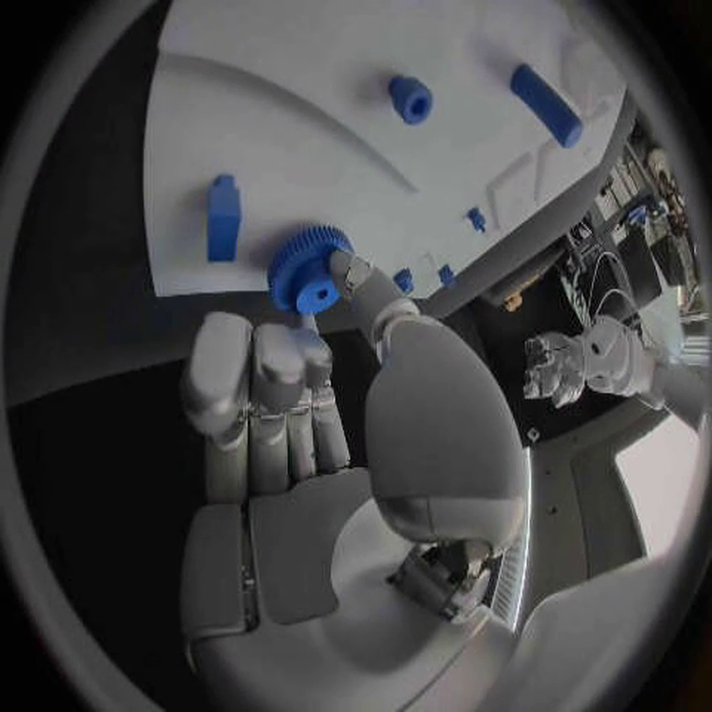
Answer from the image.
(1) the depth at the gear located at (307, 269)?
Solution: 12.0 centimetres.
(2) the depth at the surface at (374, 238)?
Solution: 15.1 centimetres.
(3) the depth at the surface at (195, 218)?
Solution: 7.2 centimetres.
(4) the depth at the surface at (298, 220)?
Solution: 10.7 centimetres.
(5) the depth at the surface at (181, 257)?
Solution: 8.4 centimetres.
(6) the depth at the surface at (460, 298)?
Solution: 54.6 centimetres.
